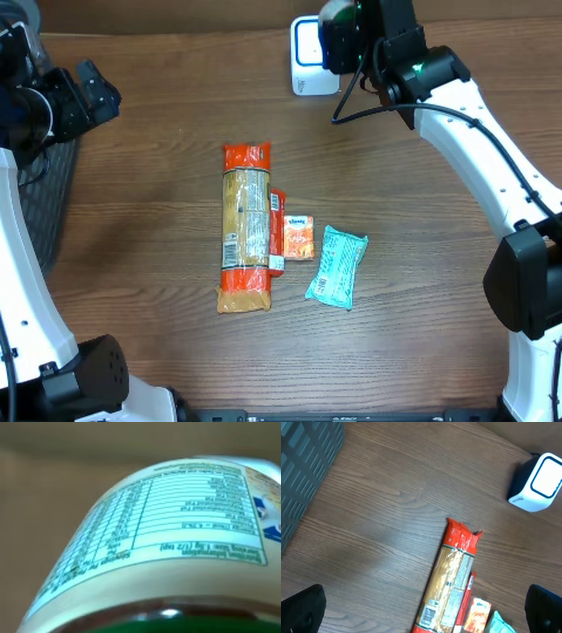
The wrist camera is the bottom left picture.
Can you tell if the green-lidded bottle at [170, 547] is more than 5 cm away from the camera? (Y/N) Y
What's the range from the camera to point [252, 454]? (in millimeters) 352
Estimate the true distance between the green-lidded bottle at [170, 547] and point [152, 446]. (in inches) 13.0
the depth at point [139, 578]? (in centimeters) 6.9
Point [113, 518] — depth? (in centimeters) 9.3
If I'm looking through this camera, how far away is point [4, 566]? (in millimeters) 426
